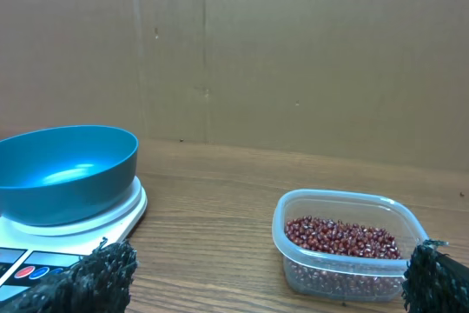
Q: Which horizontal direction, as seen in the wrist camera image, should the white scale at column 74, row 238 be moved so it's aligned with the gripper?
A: right
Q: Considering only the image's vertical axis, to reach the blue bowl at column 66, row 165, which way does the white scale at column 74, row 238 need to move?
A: up
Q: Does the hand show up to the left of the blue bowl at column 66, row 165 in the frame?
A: no
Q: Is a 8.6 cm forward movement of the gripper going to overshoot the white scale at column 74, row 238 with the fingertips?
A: no
